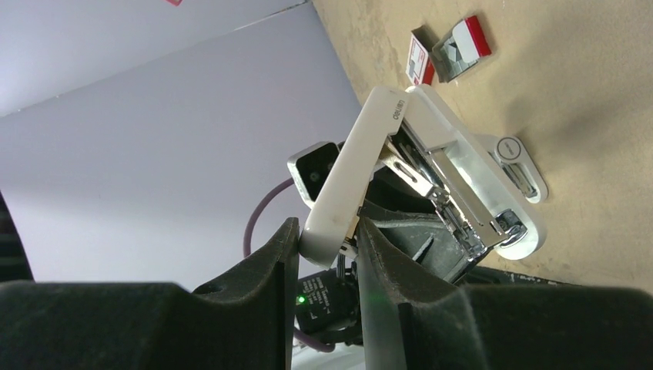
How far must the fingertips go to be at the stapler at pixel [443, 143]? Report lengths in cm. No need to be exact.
8 centimeters away.

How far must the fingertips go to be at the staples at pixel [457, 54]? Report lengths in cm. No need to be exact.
25 centimeters away.

